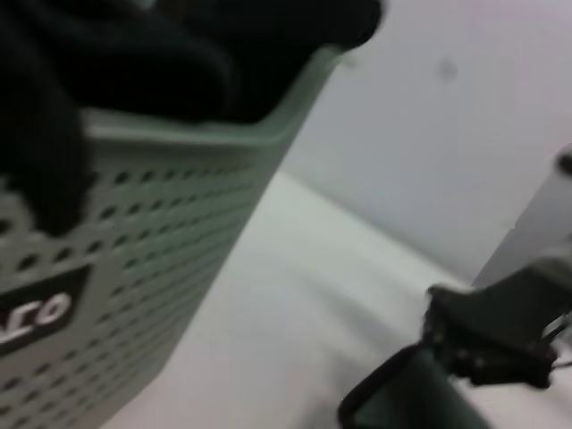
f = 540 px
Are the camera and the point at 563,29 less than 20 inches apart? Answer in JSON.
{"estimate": false}
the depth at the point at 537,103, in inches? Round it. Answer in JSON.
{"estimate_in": 30}
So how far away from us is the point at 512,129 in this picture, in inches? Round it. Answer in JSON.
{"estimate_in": 30}
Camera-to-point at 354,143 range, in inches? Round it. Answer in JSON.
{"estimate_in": 34}
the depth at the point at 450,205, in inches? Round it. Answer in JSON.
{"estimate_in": 33}
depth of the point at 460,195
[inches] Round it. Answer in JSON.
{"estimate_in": 33}
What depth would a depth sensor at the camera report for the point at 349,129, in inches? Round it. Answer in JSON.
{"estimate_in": 34}
